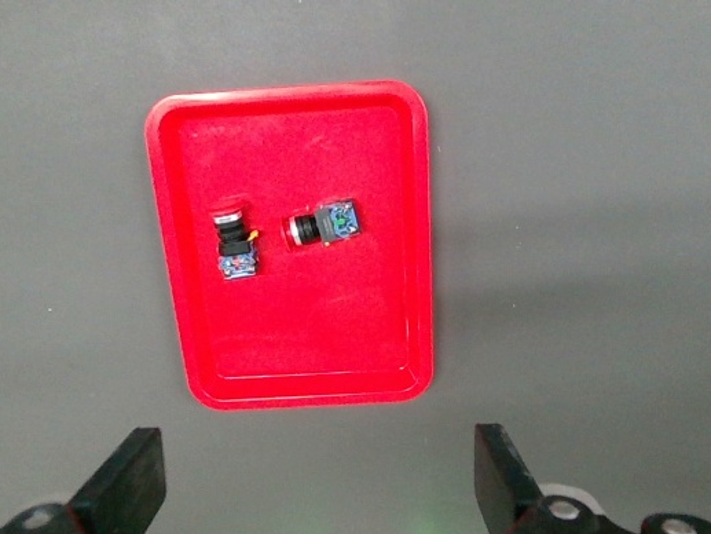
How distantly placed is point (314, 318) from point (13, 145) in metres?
0.350

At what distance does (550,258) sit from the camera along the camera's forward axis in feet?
1.841

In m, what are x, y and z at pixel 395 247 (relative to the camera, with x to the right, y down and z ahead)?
(0.042, -0.021, 0.558)

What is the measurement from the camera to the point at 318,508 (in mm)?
659

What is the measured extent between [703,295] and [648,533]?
0.575 m

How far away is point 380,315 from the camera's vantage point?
22.88 inches

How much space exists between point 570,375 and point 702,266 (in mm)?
181

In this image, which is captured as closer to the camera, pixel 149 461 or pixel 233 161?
pixel 149 461

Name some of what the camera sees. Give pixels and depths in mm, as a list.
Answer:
- red tray [351,157]: 529 mm

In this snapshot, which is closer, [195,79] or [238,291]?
[195,79]

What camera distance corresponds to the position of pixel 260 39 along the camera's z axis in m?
0.496

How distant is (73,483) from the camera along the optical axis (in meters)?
0.647

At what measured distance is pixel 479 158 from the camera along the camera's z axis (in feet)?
1.739

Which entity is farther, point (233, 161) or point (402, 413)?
point (402, 413)

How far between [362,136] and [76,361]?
404 mm

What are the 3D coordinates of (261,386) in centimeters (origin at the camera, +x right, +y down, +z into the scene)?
(-10.5, 13.3, 59.8)

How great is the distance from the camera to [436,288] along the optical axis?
57.2 cm

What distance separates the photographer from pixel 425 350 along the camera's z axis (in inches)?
22.49
